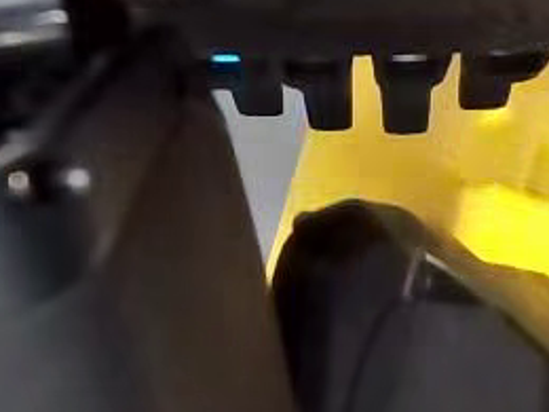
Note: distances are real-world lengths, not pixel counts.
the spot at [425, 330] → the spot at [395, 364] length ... 1.5 centimetres
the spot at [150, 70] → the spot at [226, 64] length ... 2.9 centimetres
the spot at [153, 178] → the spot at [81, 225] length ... 1.2 centimetres
